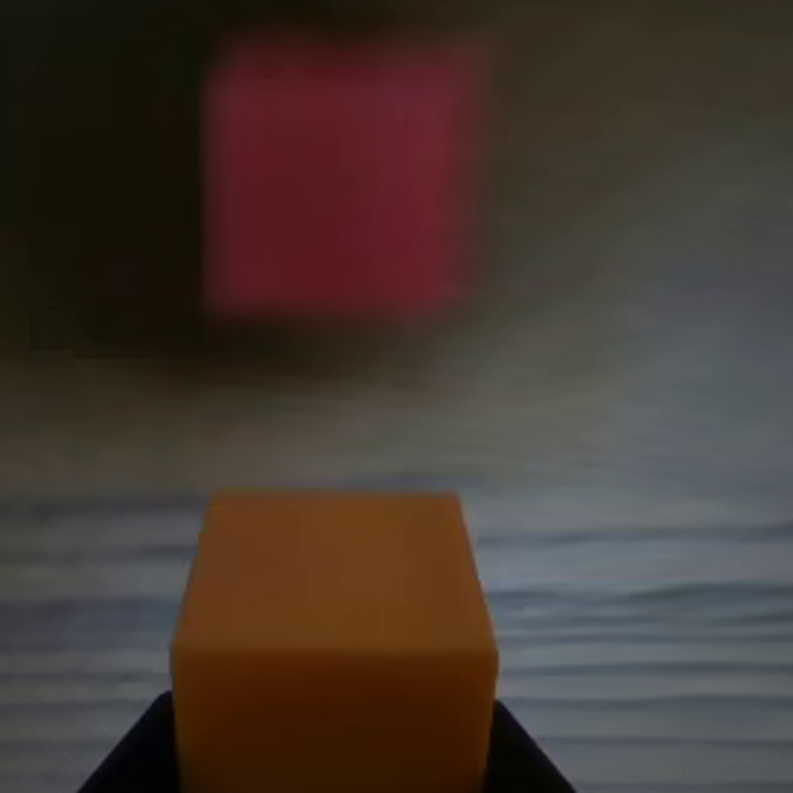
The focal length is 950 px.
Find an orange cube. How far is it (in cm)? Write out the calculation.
Position in the image: (333, 663)
Edges: (176, 688), (494, 688)
Apparent size = 494 - 176 = 318 px
Physical size: about 2.7 cm
Distance from the camera = focal length * physical size / apparent size = 950 * 2.7 / 318 = 8.1 cm
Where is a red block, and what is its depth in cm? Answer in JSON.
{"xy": [342, 118], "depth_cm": 12.6}
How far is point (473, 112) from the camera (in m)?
0.148
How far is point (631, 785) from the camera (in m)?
0.185
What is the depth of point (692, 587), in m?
0.172
